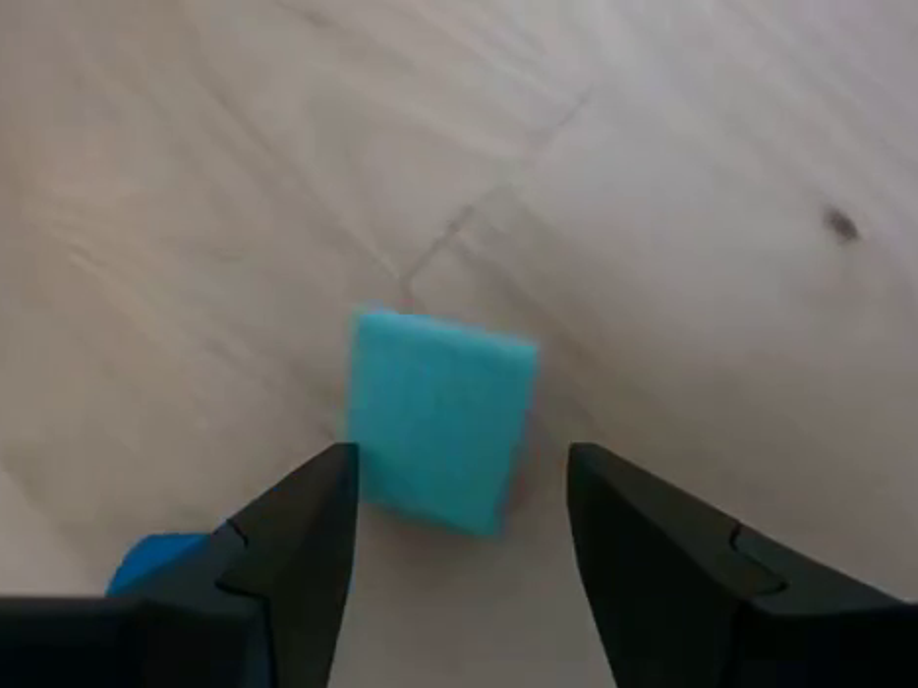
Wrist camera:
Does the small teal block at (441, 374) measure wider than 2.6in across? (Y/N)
N

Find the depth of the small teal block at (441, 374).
10.7cm

